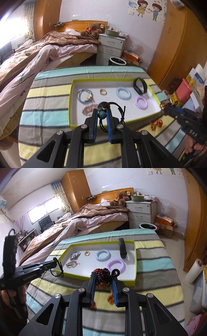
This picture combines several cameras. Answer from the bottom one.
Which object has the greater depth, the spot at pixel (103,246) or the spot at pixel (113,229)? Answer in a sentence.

The spot at pixel (113,229) is further.

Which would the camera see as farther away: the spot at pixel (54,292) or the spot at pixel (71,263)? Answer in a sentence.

The spot at pixel (71,263) is farther.

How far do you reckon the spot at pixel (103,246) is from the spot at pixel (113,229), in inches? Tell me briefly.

About 33.4 inches.

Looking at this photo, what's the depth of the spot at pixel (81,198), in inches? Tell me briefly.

Close to 73.6 inches.

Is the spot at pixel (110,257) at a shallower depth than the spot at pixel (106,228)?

yes

